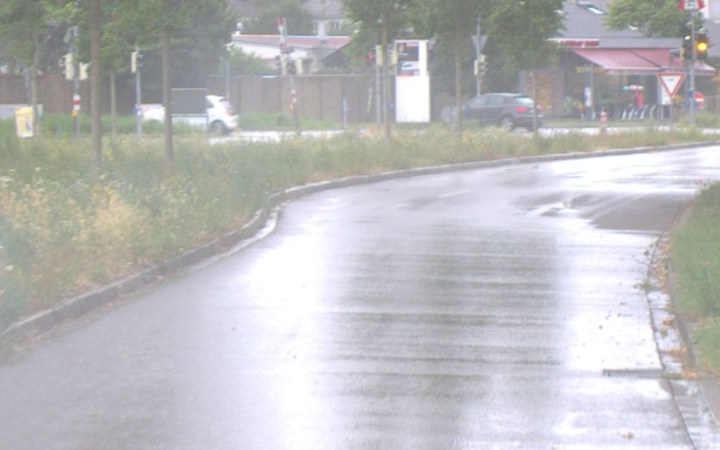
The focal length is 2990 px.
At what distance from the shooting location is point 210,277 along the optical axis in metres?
24.8

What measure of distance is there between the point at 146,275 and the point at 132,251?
0.24 m

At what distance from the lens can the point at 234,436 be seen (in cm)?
1347

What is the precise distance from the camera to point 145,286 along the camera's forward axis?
22.2 m

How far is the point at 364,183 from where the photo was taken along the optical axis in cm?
4872

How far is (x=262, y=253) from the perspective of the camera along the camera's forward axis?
27870 millimetres

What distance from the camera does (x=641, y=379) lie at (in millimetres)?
17083

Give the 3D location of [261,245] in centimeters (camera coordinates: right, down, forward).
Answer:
(-97, 21, 2982)

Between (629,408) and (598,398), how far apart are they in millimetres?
634

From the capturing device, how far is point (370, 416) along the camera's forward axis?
14490 mm

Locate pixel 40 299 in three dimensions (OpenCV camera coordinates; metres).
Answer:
(-1.88, 0.44, 17.57)

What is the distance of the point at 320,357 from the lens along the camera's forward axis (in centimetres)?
1764

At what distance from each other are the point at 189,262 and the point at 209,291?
80.4 inches

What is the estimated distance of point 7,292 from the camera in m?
17.6

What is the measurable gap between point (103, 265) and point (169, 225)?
2.41 meters

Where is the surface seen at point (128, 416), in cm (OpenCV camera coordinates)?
(-113, 93, 1454)
